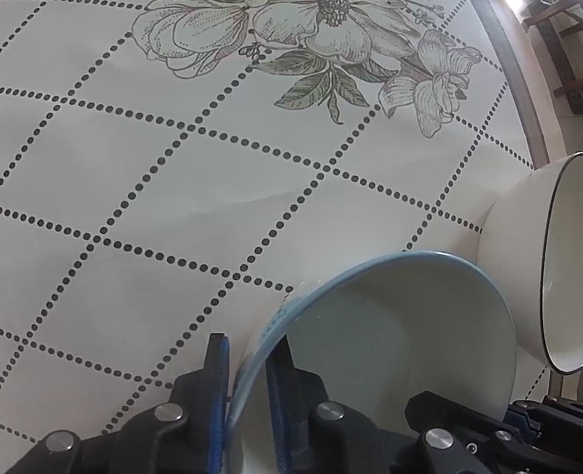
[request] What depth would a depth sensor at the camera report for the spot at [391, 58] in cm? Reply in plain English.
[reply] It's roughly 16.0 centimeters from the lens.
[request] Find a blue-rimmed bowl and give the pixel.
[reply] [387, 349]
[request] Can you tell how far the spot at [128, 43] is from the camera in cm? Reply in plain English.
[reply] Close to 12.8 centimeters.
